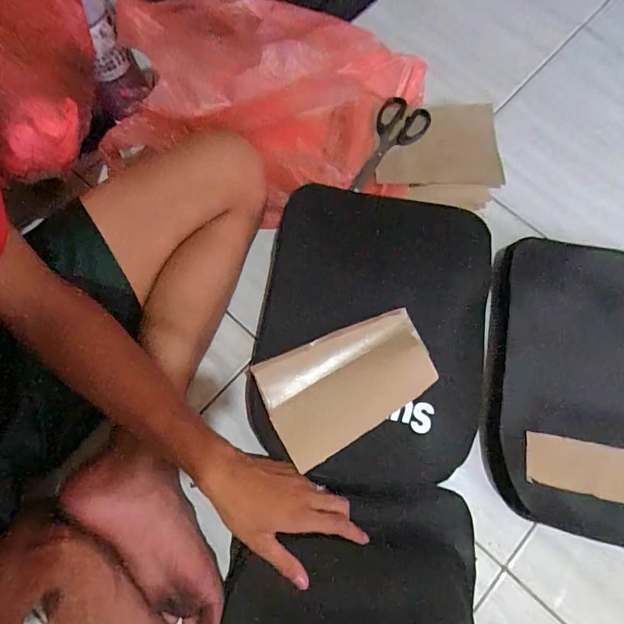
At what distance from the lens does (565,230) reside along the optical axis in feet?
2.17

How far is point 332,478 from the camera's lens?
0.47 m

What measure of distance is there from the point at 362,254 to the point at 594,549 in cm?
44.7

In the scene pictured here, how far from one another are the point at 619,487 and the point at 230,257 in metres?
0.53

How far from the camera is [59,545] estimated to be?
42.2 cm

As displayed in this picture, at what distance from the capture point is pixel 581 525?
0.47m

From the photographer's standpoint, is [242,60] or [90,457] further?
[242,60]

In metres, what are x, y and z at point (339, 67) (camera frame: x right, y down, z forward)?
(0.044, -0.383, 0.675)

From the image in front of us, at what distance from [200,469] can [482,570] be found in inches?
13.56

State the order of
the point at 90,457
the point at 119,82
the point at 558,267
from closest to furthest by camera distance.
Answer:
the point at 90,457 → the point at 558,267 → the point at 119,82

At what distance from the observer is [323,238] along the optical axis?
57.2 centimetres

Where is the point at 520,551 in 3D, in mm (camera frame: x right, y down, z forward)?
(245, 281, 480)

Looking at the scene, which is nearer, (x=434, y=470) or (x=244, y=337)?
(x=434, y=470)

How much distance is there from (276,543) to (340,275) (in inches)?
12.97

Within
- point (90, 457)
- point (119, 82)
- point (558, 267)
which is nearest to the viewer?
point (90, 457)

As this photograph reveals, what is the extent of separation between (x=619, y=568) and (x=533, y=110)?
62.3 cm

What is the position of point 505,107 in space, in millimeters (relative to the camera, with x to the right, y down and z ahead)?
(293, -310, 644)

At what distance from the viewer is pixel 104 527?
0.44m

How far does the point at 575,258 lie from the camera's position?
0.52 meters

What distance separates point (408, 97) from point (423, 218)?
0.24 metres

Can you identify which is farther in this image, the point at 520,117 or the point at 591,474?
the point at 520,117

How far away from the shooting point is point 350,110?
0.70 meters

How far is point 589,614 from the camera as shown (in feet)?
1.51
